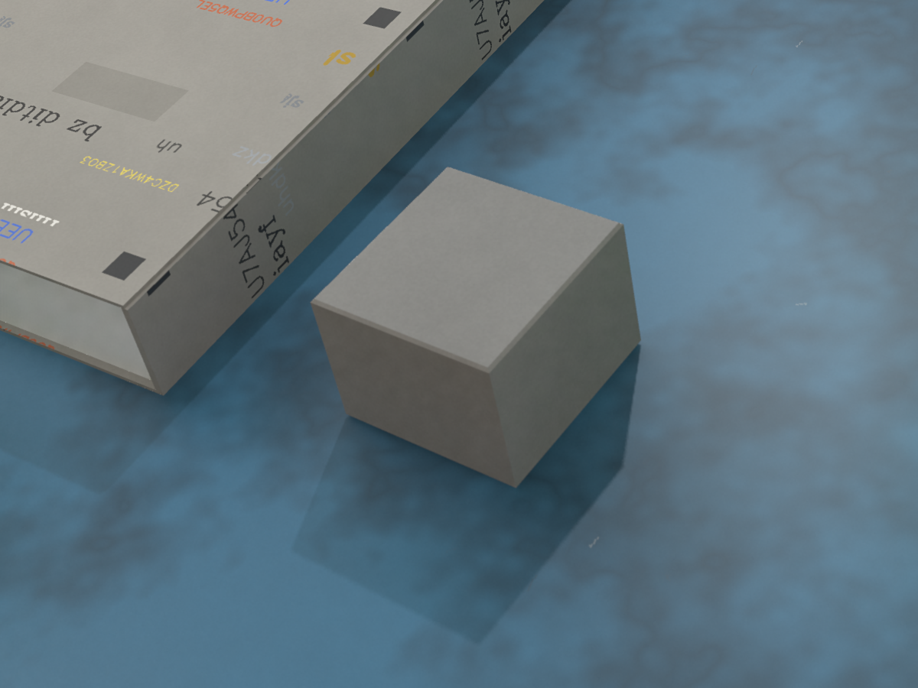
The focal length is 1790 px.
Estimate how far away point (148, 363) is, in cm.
39.4
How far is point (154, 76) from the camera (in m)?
0.45
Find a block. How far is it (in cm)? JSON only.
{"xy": [480, 322], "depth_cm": 34.9}
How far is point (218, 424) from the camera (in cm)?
39.1
